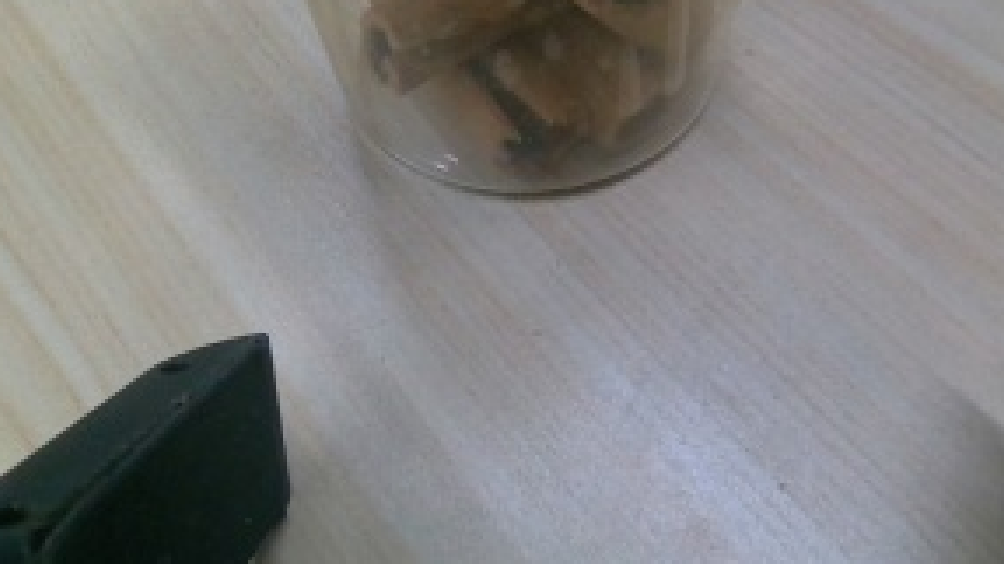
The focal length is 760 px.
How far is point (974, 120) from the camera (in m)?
0.12
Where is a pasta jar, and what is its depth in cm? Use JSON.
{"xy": [519, 12], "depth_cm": 9.4}
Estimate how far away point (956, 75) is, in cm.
13.0
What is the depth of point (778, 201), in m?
0.12
